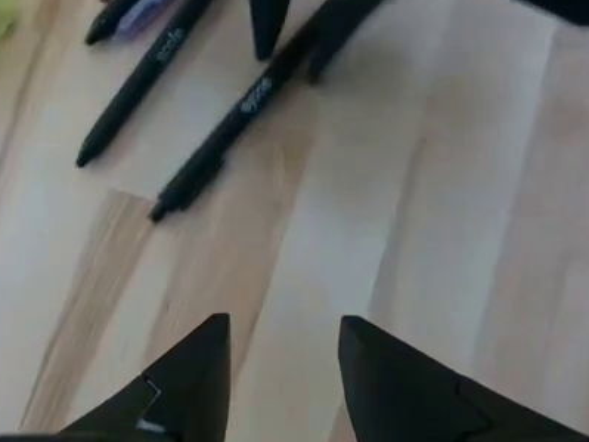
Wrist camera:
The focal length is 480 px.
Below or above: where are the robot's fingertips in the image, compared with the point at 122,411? above
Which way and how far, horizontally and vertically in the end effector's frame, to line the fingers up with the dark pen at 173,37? 4.3 centimetres left, 7.4 centimetres up
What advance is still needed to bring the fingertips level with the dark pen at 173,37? 15.2 centimetres
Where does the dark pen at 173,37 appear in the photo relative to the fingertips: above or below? above
